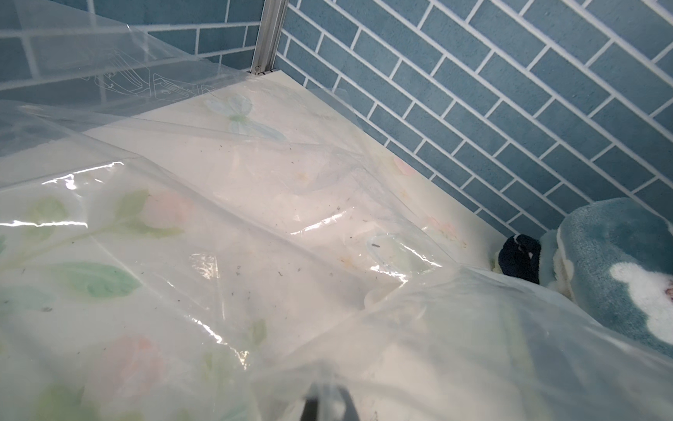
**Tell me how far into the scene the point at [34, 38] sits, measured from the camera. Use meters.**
~0.240 meters

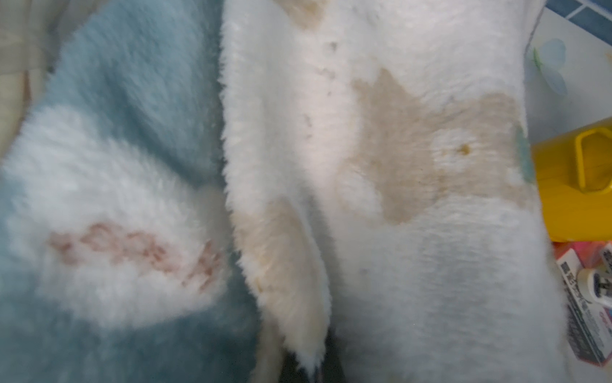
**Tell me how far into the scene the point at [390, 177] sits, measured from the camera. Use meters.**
~0.089 meters

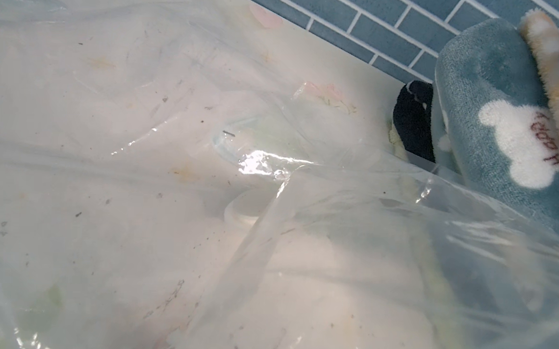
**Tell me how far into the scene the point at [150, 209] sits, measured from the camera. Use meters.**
~0.246 meters

